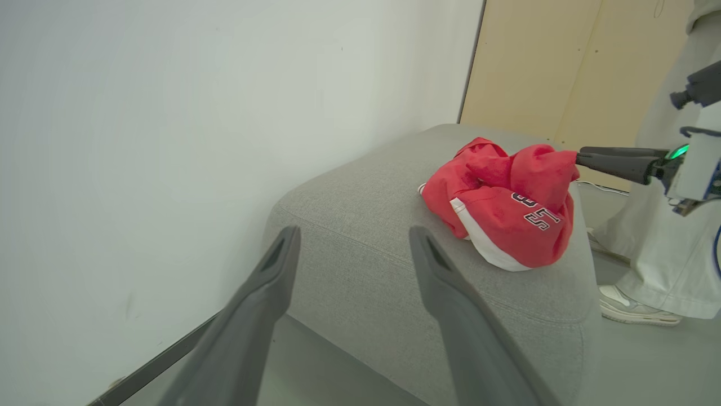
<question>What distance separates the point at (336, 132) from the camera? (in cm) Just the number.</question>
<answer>77.4</answer>
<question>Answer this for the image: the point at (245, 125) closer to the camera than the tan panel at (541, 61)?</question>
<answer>yes</answer>
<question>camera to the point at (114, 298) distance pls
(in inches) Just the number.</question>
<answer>16.8</answer>
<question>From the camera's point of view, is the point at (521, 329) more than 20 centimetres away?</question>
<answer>yes</answer>
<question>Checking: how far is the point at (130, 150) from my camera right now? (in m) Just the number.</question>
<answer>0.384</answer>
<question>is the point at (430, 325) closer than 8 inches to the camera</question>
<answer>no</answer>
